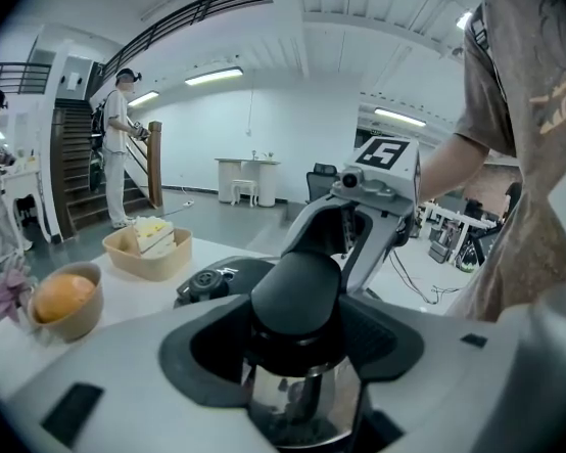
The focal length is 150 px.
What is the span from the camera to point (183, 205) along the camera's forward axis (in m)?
2.296

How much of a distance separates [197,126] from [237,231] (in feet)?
9.138

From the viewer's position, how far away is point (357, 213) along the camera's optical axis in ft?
0.502

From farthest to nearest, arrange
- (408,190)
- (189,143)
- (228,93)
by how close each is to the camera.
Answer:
(189,143), (228,93), (408,190)

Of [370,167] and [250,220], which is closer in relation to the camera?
[370,167]

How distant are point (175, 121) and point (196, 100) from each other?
0.732 metres

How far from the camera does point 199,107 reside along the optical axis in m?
2.573

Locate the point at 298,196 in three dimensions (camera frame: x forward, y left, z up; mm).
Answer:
(2853, -297, 562)

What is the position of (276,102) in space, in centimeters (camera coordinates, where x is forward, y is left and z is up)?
(232.8, 14.9, 224.7)

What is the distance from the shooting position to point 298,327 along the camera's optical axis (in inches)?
3.00

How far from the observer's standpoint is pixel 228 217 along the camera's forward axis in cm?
202.0

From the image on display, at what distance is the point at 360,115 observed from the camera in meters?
3.072

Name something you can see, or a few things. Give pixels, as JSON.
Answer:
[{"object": "knob", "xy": [206, 282]}, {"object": "stairs", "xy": [78, 157]}]

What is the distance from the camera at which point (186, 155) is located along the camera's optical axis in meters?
2.998

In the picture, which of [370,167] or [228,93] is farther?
[228,93]

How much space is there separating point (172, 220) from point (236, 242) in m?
1.007

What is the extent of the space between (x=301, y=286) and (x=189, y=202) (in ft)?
9.313

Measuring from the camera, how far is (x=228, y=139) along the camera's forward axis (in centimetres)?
271.7
